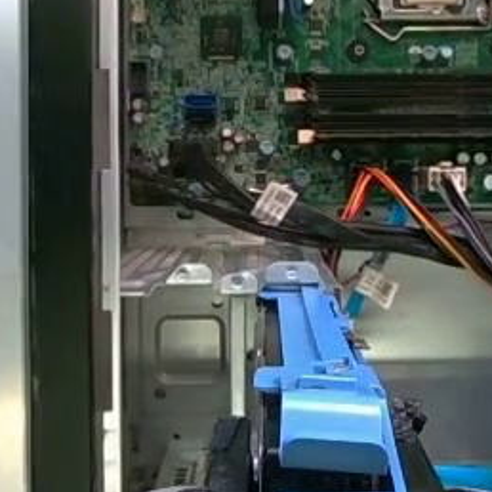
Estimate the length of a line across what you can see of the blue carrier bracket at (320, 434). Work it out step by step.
True span ≈ 1.7 cm
Edges: (282, 438), (392, 427)
Span in pixels = √((392 - 282)² + (438 - 427)²) = 111 px
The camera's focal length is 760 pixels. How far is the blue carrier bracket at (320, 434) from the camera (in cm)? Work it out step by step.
Distance from the camera = focal length · true span / span in pixels = 760 · 1.7 / 111 = 11.6 cm
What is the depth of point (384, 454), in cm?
11.3
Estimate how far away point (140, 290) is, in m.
0.249
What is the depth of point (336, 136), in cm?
37.9
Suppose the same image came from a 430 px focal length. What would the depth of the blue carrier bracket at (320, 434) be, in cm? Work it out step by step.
Distance from the camera = focal length · true span / span in pixels = 430 · 1.7 / 111 = 6.6 cm
